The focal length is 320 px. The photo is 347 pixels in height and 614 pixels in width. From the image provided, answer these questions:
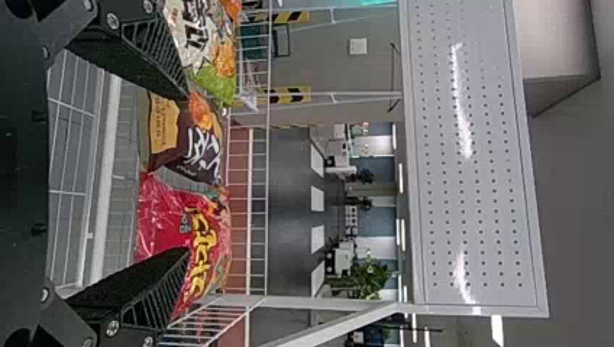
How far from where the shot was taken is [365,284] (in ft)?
25.958

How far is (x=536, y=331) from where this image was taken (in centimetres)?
268.0

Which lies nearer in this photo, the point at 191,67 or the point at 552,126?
the point at 191,67

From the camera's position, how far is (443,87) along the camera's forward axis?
53.3cm

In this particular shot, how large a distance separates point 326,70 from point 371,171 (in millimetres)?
4835

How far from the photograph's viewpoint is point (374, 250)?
700.0 centimetres

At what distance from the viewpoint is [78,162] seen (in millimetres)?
543

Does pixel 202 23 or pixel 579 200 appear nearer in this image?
pixel 202 23

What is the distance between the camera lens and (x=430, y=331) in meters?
5.539

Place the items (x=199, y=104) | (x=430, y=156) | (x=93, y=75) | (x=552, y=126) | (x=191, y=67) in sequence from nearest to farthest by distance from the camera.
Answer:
(x=199, y=104), (x=191, y=67), (x=430, y=156), (x=93, y=75), (x=552, y=126)

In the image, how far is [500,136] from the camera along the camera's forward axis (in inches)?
19.75

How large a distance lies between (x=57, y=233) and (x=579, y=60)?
2766 millimetres

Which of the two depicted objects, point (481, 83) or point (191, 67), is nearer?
point (191, 67)

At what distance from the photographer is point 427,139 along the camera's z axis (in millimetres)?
518

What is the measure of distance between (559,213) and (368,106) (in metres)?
1.676

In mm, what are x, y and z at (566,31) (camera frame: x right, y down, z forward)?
(1685, -934, 2059)

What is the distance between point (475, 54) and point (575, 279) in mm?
2503

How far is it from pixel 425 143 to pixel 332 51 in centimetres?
203.8

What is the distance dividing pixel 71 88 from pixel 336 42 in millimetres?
2098

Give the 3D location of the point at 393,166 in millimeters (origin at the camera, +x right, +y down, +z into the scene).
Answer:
(1785, -114, 6901)

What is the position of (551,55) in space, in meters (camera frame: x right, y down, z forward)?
(1.582, -0.772, 2.059)

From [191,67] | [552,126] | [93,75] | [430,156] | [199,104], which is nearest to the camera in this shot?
[199,104]

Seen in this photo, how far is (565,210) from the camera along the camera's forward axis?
232.1 cm
